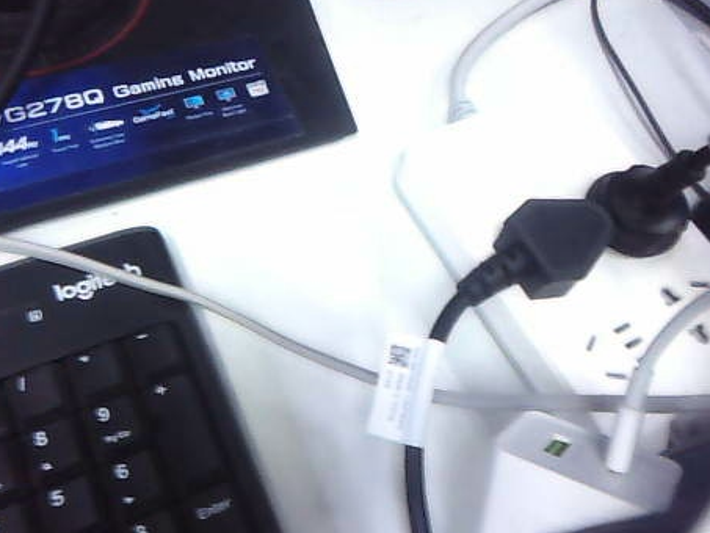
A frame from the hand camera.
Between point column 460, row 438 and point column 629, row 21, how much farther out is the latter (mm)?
123
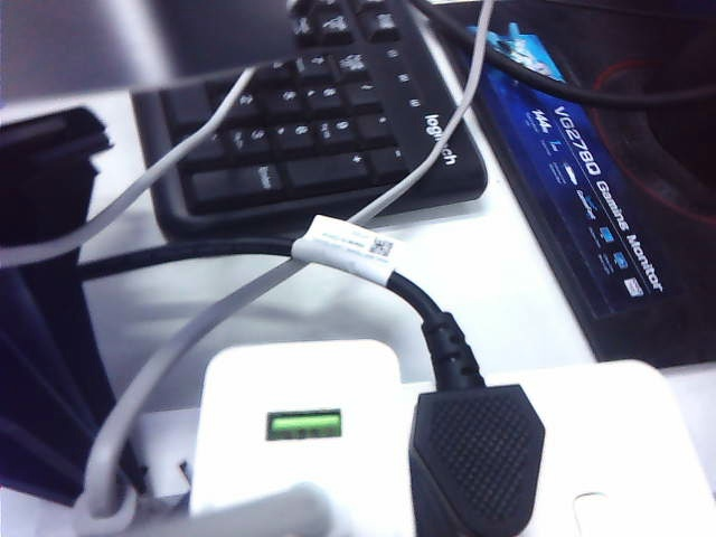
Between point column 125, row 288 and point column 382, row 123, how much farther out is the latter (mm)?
41
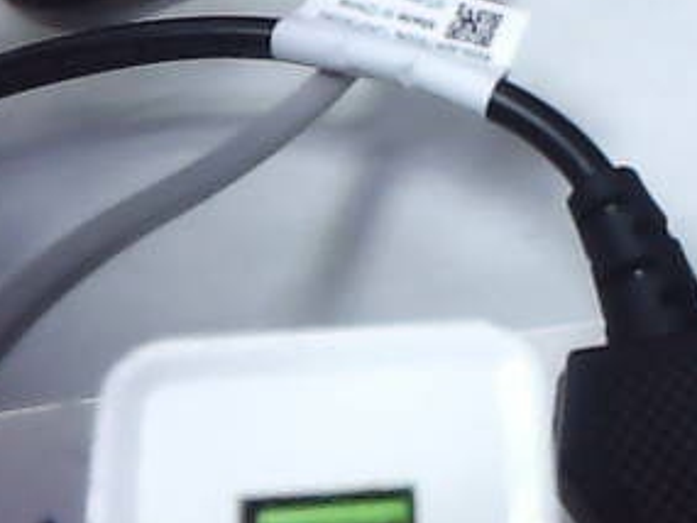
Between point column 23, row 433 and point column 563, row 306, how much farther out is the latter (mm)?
33
